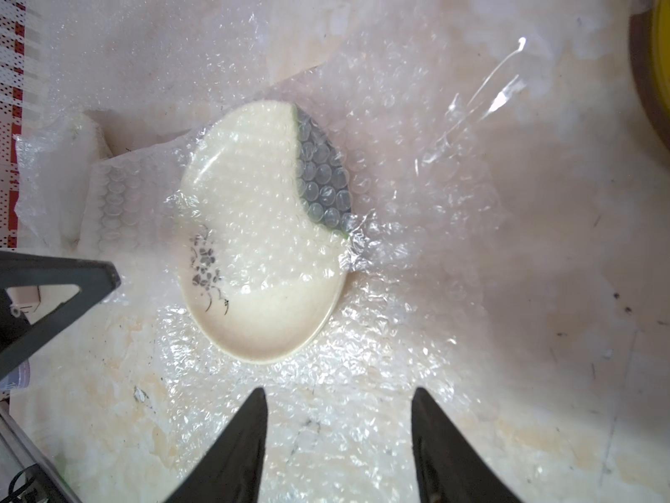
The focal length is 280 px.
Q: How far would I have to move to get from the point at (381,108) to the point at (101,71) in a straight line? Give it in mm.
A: 354 millimeters
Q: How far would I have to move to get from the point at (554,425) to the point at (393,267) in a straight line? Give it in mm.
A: 89 millimeters
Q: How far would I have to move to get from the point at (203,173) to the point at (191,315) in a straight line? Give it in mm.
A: 103 millimeters
